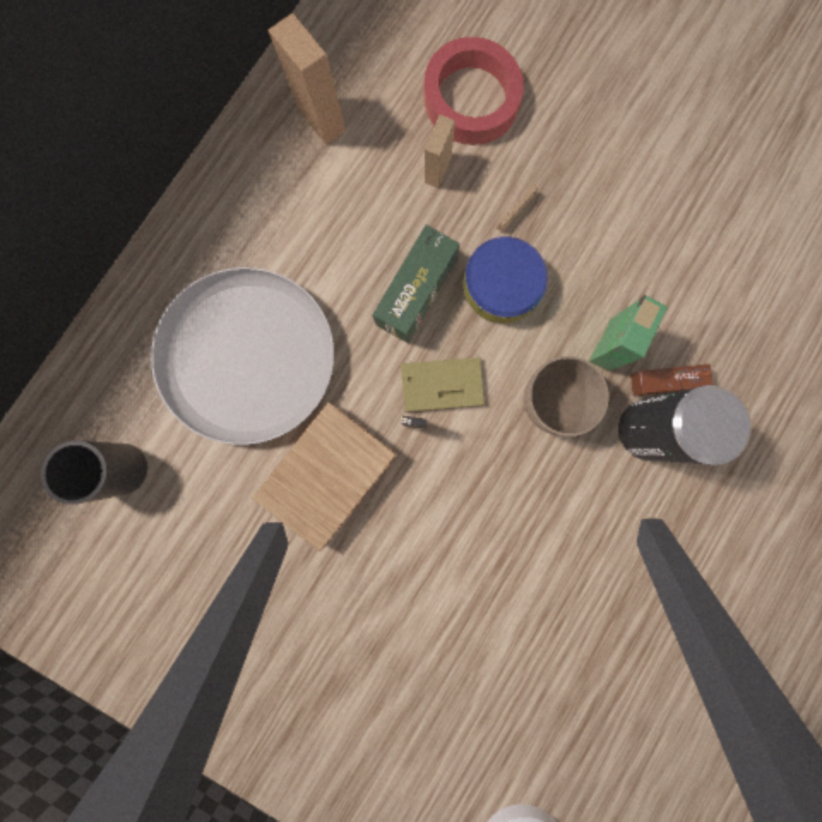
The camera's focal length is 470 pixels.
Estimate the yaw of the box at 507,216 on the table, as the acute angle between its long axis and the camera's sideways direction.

48°

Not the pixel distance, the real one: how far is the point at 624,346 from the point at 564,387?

9.2 centimeters

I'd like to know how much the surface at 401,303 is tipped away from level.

0°

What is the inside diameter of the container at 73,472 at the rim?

4.9 centimeters

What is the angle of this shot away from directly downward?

5°

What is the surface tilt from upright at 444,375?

90°

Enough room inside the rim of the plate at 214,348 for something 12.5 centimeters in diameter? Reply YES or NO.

YES

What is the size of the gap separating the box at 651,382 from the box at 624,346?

2.3 centimeters

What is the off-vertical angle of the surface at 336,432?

90°

